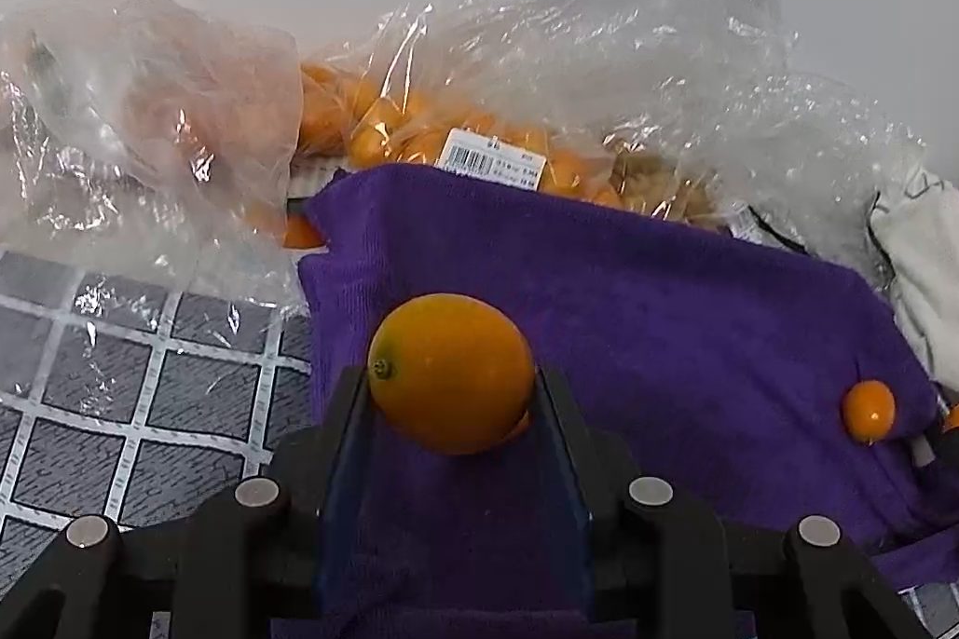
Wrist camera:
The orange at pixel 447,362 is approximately 3.4 centimeters in width.
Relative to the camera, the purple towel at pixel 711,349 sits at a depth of 27.7 centimeters.
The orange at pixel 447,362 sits 10.6 centimeters from the camera.
